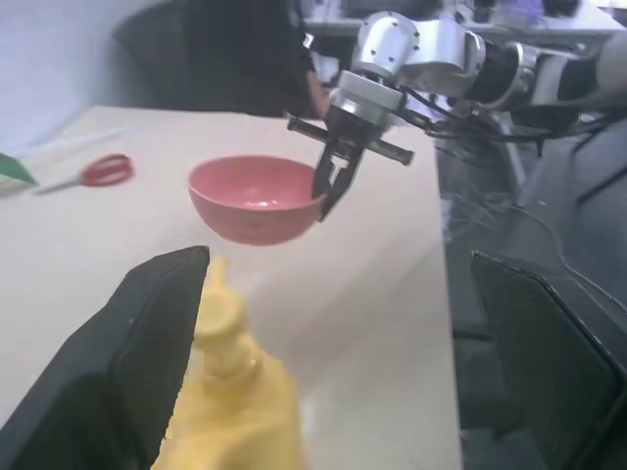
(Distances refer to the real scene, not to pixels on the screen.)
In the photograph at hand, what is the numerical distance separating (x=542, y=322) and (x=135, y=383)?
0.072m

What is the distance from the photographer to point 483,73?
0.355 meters

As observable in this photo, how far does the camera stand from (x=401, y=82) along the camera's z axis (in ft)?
1.141

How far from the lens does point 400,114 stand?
0.352m

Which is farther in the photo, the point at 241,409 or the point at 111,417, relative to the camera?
the point at 241,409

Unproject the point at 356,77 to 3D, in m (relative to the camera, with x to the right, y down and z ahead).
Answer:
(0.035, -0.132, 0.321)

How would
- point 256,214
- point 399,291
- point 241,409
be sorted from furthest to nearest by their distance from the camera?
point 399,291
point 256,214
point 241,409

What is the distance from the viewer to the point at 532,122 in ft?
1.266

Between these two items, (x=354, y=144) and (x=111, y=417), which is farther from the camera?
(x=354, y=144)

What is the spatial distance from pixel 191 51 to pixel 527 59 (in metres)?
0.814

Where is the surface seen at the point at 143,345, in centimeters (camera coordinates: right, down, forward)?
(-2.8, 1.8, 6.4)

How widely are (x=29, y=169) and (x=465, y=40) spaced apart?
0.734 m

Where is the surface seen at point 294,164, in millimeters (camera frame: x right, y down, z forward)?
(-20, -75, 405)

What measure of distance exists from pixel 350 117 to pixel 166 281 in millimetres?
287

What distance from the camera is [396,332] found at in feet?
1.305

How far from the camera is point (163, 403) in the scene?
0.072 metres

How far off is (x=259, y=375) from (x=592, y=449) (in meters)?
0.168

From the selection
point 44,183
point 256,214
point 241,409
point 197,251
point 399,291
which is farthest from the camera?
point 44,183

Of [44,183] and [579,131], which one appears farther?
[44,183]

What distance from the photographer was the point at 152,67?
903 millimetres

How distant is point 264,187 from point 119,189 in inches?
13.72

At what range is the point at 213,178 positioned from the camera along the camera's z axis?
0.379m

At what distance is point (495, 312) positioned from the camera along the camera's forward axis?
8.9 cm
